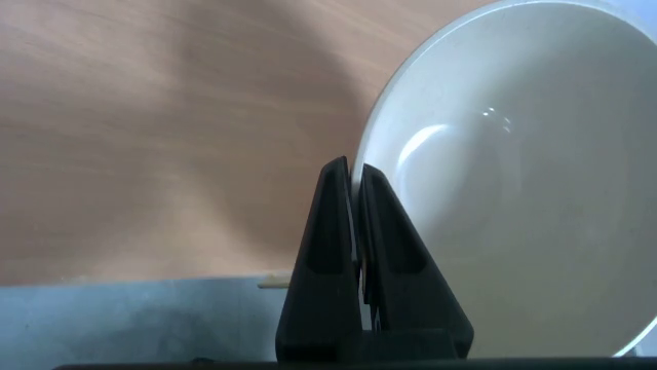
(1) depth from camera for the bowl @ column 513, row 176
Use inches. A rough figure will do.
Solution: 6 inches
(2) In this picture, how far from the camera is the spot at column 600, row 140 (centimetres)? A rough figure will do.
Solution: 14 centimetres
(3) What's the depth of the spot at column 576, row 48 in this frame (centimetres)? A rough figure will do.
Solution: 13 centimetres
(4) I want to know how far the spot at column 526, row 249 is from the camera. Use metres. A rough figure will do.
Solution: 0.16 metres
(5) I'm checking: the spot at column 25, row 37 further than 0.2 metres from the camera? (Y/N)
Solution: N
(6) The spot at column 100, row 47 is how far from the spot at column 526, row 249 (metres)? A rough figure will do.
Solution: 0.21 metres
